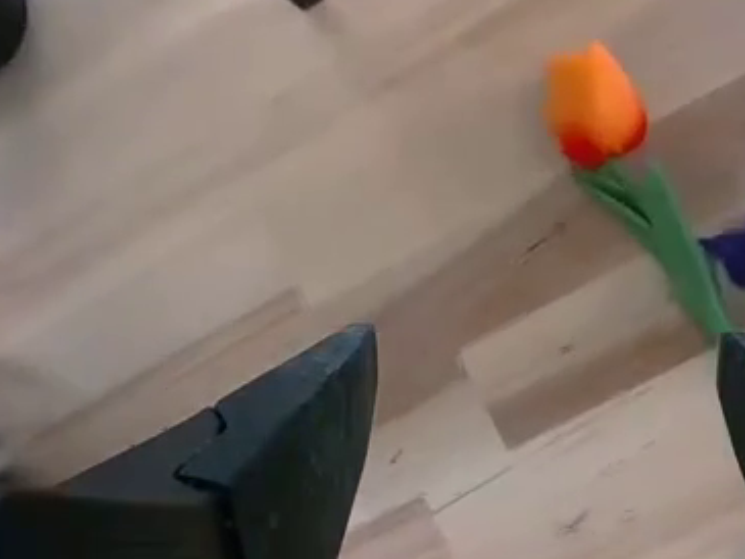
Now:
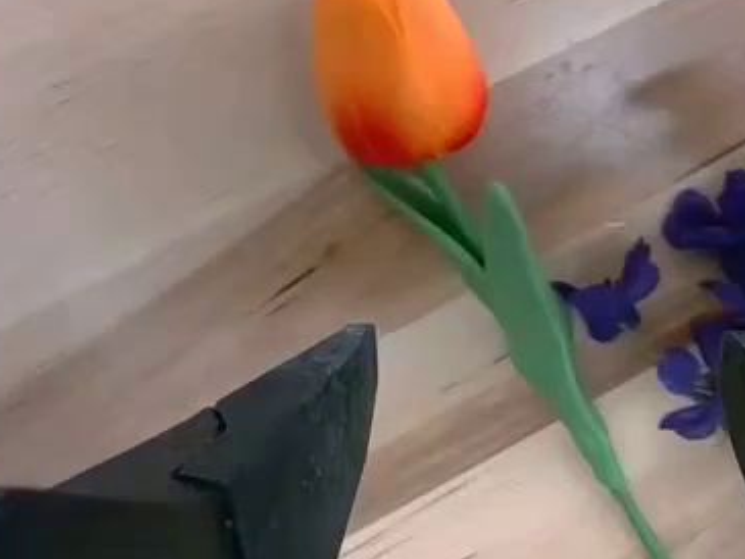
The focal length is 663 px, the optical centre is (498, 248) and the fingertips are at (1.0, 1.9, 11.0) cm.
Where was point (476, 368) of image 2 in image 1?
[654, 306]
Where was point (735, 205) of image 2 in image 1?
out of view
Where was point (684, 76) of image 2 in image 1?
out of view
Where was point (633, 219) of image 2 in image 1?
out of view
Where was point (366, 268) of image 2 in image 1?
[580, 235]
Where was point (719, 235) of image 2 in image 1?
out of view
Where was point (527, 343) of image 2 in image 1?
[685, 287]
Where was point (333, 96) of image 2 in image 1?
[559, 126]
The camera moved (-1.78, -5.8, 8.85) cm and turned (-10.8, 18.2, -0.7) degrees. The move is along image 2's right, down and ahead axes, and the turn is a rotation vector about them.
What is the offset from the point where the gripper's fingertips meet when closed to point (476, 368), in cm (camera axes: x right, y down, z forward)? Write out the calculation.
In image 1: (654, 306)
Lens distortion: small
Corrected for the turn = (654, 306) rotated by (10.8, -18.2, 0.7) degrees = (440, 180)
Parallax in y = 180 - 368 = -188 px
Pixels from centre = 180 - 248 = -68 px
Depth = (focal length * move down - pixels from centre * move ahead) / parallax = (663 * (-5.8) - (-68) * 8.85) / (-188) = (-3845.4 - (-601.8)) / (-188) = -3243.6 / (-188) = 17.3 cm
Right of the camera = (x - centre x) * depth / focal length = (476 - 498) * 17.3 / 663 = -0.6 cm
Down from the camera = (y - centre y) * depth / focal length = (368 - 248) * 17.3 / 663 = 3.1 cm
Offset = (right, down, depth) - fingertips = (-0.6, 3.1, 17.3) - (1.0, 1.9, 11.0) = (-1.6, 1.2, 6.3) cm
Between the fingers? no
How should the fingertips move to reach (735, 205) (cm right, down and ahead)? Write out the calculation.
In image 1: out of view, so can't triangulate
Depth ≈ 17.1 cm
Right of the camera = (x - centre x) * depth / focal length = (735 - 498) * 17.1 / 663 = 6.1 cm
Down from the camera = (y - centre y) * depth / focal length = (205 - 248) * 17.1 / 663 = -1.1 cm
Offset = (right, down, depth) - fingertips = (6.1, -1.1, 17.1) - (1.0, 1.9, 11.0) = (5.1, -3.0, 6.1) cm
Between the fingers? no
